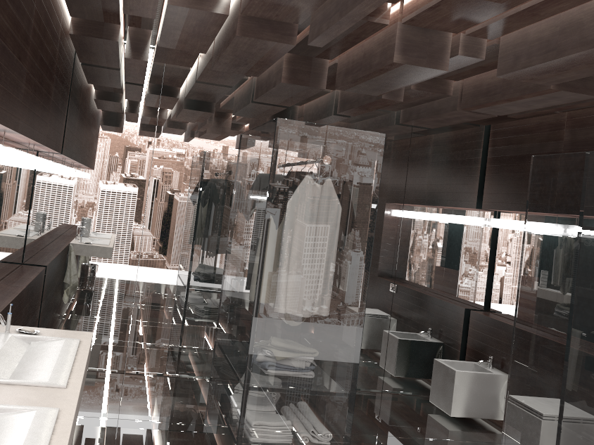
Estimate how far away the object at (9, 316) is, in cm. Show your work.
Opposite edges: (10, 303), (7, 333)
Physical span ≈ 13.6 cm
Span in pixels = √((10 − 7)² + (333 − 303)²) = 30 px
Focal length ≈ 620 px
Depth = focal length × physical span ÷ span in pixels = 620 × 13.6 ÷ 30 = 281.1 cm
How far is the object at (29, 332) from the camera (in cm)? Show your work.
Opposite edges: (16, 330), (39, 333)
Physical span ≈ 10.5 cm
Span in pixels = √((39 − 16)² + (333 − 330)²) = 23 px
Depth = focal length × physical span ÷ span in pixels = 620 × 10.5 ÷ 23 = 283.0 cm
